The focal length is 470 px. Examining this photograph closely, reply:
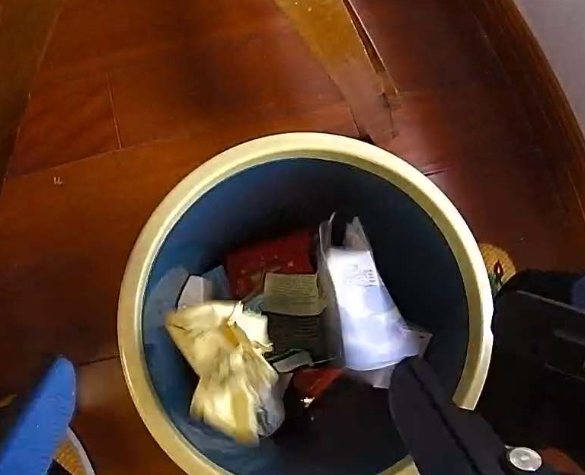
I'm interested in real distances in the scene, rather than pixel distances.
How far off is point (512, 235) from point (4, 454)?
0.645 metres

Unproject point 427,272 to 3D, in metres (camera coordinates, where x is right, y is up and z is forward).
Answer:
(0.099, -0.025, 0.332)

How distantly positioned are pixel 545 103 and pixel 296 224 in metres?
0.486

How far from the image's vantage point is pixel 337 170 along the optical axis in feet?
1.030

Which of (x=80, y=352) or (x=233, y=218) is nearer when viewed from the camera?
(x=233, y=218)

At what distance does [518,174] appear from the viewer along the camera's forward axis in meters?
0.626

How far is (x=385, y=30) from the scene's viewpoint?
2.081 feet

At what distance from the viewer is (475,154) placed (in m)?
0.616

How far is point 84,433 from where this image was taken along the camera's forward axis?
17.27 inches

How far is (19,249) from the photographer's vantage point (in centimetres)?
45.7

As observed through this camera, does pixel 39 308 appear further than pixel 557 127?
No

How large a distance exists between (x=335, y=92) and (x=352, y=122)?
0.046 metres

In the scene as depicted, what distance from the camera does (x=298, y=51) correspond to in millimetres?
580

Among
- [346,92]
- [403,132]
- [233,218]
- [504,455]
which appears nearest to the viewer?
[504,455]

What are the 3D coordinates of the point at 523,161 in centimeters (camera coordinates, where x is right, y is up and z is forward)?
(34.7, 11.1, 63.3)

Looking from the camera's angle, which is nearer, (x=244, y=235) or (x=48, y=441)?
(x=48, y=441)

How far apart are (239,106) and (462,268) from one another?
354 millimetres

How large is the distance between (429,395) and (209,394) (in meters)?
0.277

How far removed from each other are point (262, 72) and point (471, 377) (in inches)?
17.18

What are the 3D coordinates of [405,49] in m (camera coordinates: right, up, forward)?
(0.171, 0.273, 0.634)

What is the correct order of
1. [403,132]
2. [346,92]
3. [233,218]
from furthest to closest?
[403,132] → [346,92] → [233,218]

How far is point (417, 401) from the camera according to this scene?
9.6 centimetres

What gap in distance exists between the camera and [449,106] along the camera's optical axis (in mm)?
625
